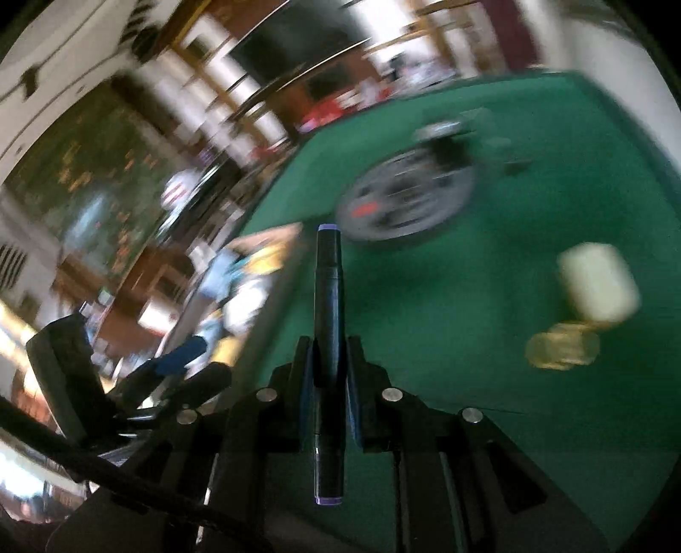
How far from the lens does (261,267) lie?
13.31 inches

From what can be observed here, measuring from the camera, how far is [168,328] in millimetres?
2204

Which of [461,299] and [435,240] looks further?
[435,240]

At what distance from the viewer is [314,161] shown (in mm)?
576

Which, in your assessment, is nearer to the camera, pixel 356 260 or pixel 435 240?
pixel 435 240

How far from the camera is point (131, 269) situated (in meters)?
2.141

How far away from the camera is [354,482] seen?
163 mm

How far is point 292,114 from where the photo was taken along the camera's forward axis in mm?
947

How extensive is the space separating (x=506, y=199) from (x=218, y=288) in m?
0.436

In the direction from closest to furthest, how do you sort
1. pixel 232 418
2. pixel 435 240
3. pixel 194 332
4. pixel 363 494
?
pixel 232 418 → pixel 363 494 → pixel 435 240 → pixel 194 332

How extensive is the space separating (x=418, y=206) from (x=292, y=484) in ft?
1.081

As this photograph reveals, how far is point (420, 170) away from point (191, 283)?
2.740 meters

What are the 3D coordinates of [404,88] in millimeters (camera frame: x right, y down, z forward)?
(530, -1340, 1408)

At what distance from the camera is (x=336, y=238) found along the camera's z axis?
14.2cm

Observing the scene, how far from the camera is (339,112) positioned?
1973mm

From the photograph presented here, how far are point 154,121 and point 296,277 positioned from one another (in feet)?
11.377

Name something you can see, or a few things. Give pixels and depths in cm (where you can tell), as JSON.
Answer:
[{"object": "green table", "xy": [468, 383], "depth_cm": 16.2}, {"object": "black marker", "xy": [328, 298], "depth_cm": 12.5}, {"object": "white block", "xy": [598, 283]}]

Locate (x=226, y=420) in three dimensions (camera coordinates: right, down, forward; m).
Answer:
(-0.030, 0.041, 0.066)
